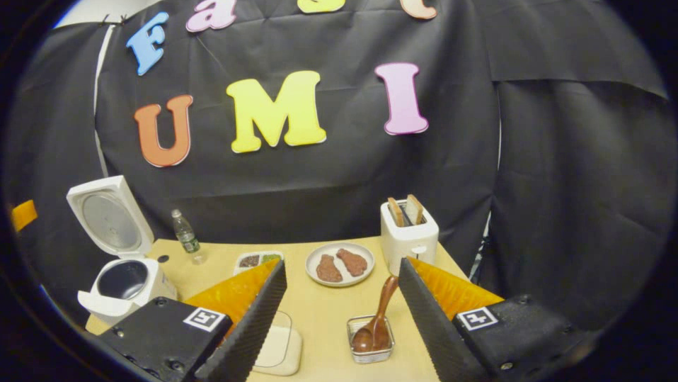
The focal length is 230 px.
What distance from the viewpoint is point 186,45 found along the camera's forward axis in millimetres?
602

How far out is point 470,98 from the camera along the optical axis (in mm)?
793

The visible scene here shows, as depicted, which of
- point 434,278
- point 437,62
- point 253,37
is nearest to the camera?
point 434,278

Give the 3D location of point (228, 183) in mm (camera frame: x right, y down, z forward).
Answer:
(-428, -28, 819)

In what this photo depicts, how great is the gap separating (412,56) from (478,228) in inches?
37.60

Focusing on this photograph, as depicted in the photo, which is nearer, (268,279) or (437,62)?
(268,279)

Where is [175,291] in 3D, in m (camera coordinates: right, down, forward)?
(-0.459, 0.337, 0.463)

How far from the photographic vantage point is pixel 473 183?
35.61 inches

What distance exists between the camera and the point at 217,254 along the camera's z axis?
73.5 cm

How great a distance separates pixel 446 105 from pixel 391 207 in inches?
21.95

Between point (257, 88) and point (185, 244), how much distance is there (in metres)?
0.681

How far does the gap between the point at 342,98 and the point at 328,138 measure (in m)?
0.183

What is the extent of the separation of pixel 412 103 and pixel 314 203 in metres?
0.581

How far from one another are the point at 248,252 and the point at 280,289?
2.313ft

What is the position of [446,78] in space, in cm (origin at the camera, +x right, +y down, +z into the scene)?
(45.7, -52.6, 77.3)

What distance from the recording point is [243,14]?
61.4cm

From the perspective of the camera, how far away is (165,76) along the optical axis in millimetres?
632

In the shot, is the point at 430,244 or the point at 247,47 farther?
the point at 247,47

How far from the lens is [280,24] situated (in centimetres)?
66.1

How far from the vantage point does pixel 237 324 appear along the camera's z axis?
0.071 m

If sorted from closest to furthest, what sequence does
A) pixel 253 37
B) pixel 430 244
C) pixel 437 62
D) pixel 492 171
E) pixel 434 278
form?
pixel 434 278
pixel 430 244
pixel 253 37
pixel 437 62
pixel 492 171

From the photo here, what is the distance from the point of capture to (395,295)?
0.509 metres

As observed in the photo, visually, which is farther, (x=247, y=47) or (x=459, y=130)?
(x=459, y=130)
